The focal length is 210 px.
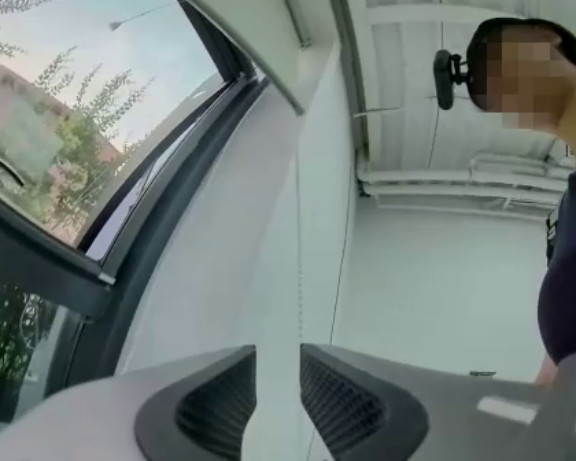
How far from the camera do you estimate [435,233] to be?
171.2cm

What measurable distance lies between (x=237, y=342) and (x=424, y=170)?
192.4 cm

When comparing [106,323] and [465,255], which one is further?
[465,255]

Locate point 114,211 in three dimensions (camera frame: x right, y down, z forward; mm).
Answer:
(-465, -57, 461)

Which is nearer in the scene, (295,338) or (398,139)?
(295,338)

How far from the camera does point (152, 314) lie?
29.8 centimetres

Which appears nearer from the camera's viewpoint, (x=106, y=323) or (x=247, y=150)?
(x=106, y=323)

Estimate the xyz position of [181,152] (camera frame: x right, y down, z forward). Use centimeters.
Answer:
(-25.3, -19.0, 45.4)

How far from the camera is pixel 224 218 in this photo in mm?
363

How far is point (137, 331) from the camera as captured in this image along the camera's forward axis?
288 millimetres

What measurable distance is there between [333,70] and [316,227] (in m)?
0.82

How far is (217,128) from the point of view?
54.0cm

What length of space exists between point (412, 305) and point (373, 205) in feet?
3.48

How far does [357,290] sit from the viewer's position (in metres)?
1.65

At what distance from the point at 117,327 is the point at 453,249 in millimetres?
2218

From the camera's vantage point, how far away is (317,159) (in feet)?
1.84

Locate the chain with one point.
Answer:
(299, 312)

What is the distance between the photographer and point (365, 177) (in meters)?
1.74
